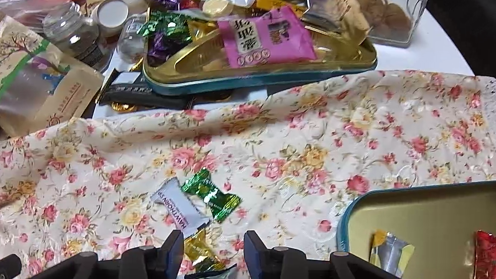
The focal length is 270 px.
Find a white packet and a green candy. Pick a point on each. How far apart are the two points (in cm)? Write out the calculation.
White packet: pixel (178, 210), depth ≈ 26.7 cm
Green candy: pixel (210, 193), depth ≈ 27.0 cm
Difference in the image plane ≈ 3.6 cm
Depth difference = 27.0 - 26.7 = 0.3 cm
Straight-line distance = √(difference in the image plane² + depth difference²) = √(3.6² + 0.3²) = 3.6 cm
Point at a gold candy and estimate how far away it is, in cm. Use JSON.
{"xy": [199, 252], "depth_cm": 24.3}
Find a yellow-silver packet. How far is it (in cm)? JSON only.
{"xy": [390, 254], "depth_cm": 21.0}
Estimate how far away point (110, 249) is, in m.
0.27
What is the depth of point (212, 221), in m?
0.27
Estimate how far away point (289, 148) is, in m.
0.29
